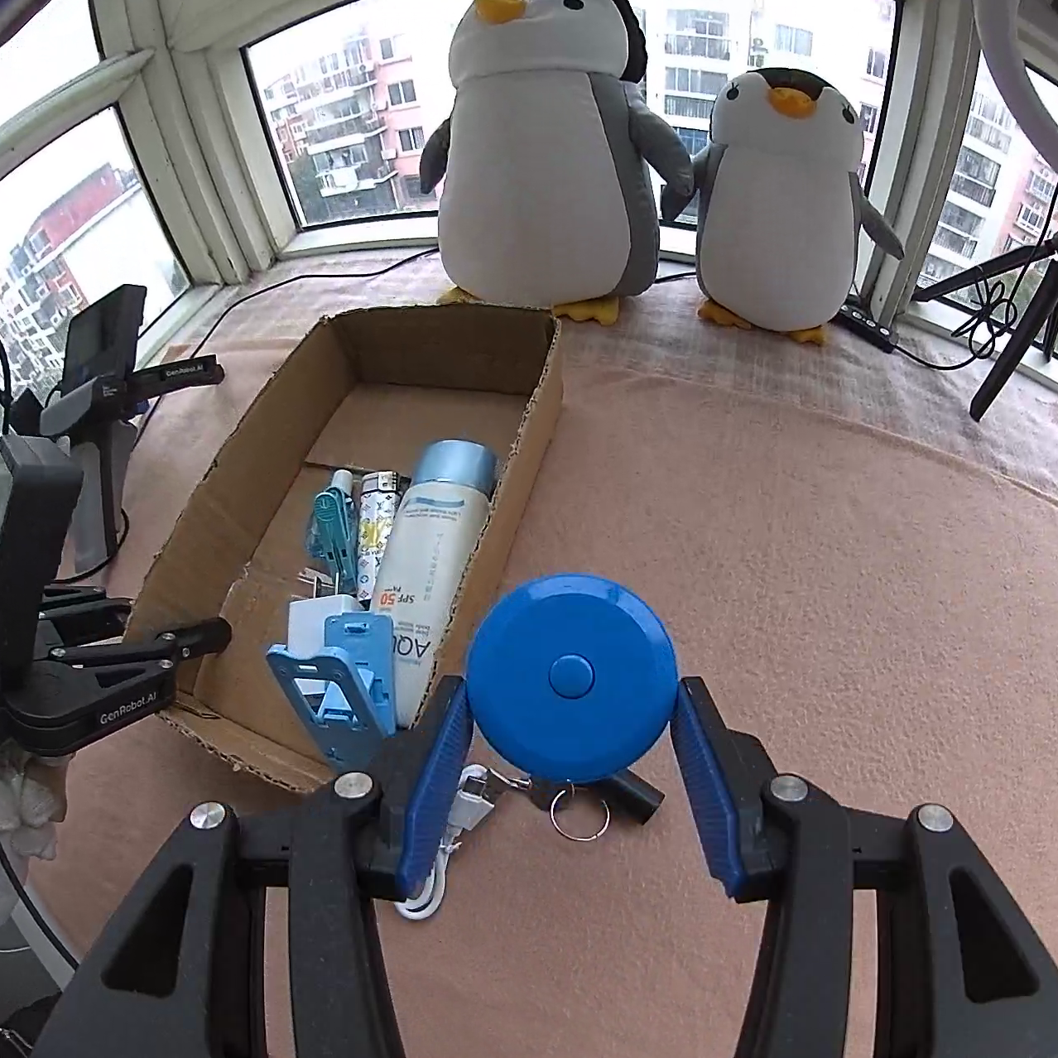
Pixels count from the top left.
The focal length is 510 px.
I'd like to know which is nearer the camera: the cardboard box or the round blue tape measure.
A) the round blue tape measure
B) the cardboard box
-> A
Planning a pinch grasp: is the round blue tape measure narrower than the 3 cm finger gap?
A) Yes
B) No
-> B
